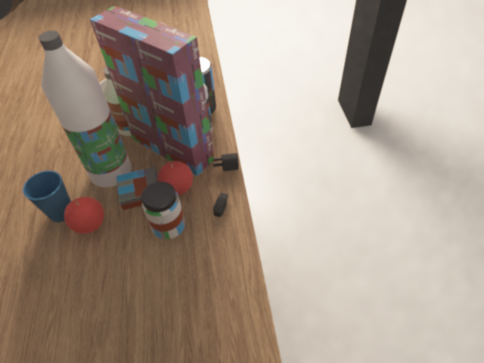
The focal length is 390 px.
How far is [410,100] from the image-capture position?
2.233 meters

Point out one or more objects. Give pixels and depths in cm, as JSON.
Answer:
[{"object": "plug", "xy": [220, 205], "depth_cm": 74.0}, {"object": "jar", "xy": [163, 209], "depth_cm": 65.1}]

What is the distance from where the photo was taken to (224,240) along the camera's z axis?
0.714 metres

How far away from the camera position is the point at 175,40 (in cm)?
61.6

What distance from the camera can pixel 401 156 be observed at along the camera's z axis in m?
1.966

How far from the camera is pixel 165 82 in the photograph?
0.653 m

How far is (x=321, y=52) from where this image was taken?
8.419 feet

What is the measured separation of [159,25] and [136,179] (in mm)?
293

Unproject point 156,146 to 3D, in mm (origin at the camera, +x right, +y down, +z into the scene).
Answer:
(-180, -75, 836)

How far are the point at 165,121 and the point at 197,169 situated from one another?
119 millimetres

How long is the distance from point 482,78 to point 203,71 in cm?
214.8

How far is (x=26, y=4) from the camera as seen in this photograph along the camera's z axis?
1324 mm

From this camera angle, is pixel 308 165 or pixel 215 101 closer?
pixel 215 101

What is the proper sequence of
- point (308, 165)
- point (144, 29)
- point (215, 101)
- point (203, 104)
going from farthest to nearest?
point (308, 165) → point (215, 101) → point (203, 104) → point (144, 29)

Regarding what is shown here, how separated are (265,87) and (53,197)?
1.831 m

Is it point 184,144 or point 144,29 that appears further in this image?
point 184,144

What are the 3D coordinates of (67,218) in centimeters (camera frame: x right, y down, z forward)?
(-30.8, 6.5, 69.7)

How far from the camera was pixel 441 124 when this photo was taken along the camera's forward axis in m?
2.099
